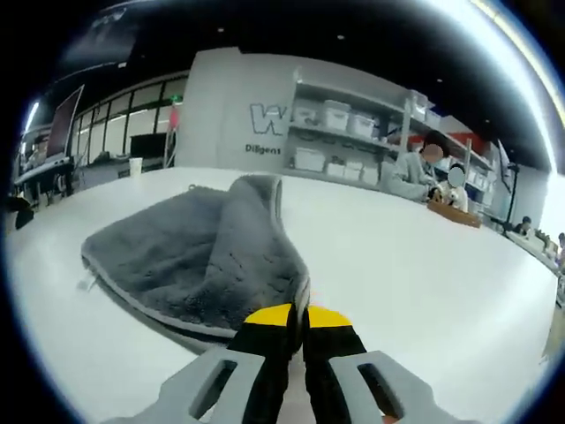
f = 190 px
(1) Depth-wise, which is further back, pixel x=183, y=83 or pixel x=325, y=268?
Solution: pixel x=183, y=83
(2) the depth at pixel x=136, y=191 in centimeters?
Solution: 40.7 cm
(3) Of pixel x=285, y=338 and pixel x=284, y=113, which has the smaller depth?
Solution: pixel x=285, y=338
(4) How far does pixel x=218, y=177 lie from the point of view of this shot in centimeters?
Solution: 75.2 cm
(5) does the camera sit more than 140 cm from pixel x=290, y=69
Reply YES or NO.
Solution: YES
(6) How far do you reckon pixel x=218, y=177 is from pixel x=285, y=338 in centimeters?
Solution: 79.0 cm
